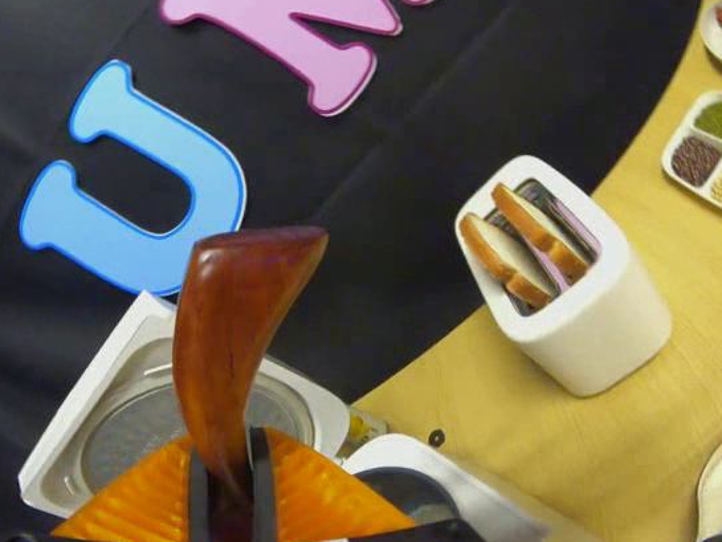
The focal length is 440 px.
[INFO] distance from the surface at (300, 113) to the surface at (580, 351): 44.1 centimeters
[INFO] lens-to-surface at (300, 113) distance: 50.6 centimeters
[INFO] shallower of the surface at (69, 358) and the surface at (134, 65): the surface at (134, 65)
